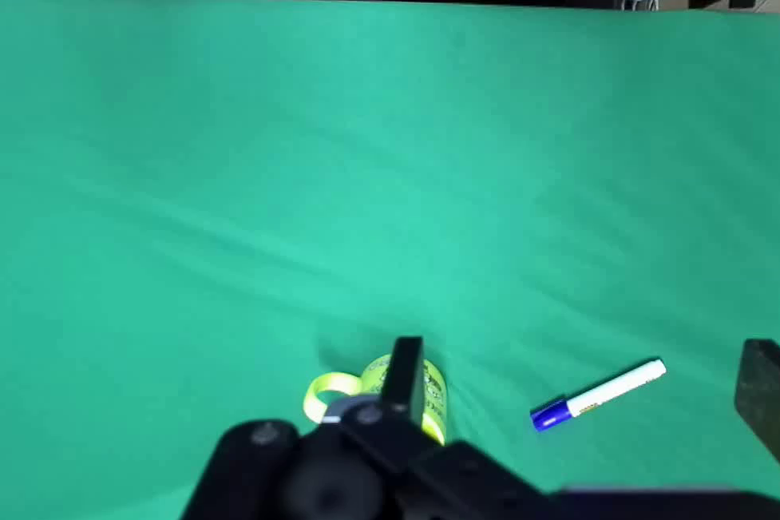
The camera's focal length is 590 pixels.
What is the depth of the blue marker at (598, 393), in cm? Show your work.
Physical size ≈ 13.3 cm
Opposite edges: (532, 421), (664, 366)
Size in the image = √((664 - 532)² + (421 - 366)²) = 143 px
Depth = focal length × physical size / size in the image = 590 × 13.3 / 143 = 54.9 cm
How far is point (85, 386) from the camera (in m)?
0.55
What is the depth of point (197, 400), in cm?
55.3
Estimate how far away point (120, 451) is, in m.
0.57
